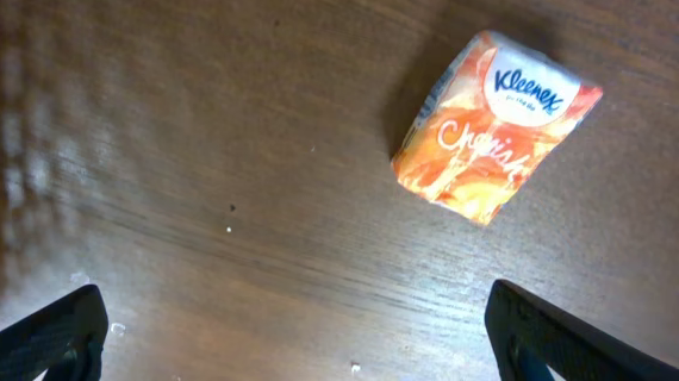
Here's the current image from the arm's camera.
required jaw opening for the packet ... 77mm
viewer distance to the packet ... 159mm
